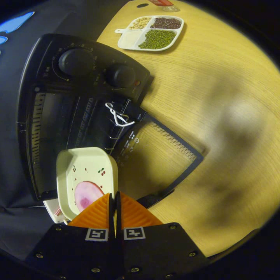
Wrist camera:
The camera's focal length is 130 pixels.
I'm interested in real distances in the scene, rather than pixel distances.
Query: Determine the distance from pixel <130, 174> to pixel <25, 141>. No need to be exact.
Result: approx. 8 in
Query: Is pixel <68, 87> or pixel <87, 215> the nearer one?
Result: pixel <87, 215>
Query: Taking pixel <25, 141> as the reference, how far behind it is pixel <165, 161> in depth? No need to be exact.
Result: approx. 3 in
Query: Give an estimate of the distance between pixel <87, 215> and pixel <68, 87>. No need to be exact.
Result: approx. 6 in
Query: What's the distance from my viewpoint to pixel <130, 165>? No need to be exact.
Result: approx. 9 in
